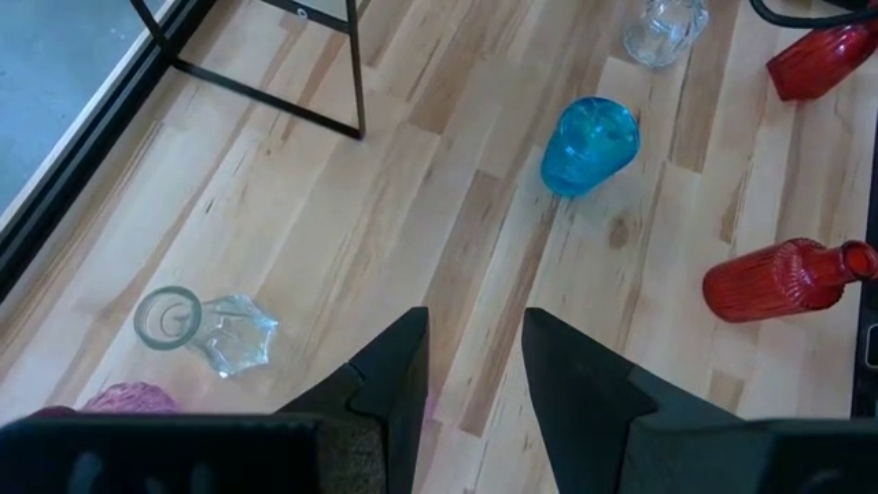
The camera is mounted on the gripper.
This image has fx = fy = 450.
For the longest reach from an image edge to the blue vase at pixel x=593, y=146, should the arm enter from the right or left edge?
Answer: Left.
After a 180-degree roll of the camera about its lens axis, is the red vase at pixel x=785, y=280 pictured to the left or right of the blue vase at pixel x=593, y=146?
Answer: Left.
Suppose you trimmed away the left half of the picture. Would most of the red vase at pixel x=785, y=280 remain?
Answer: Yes.
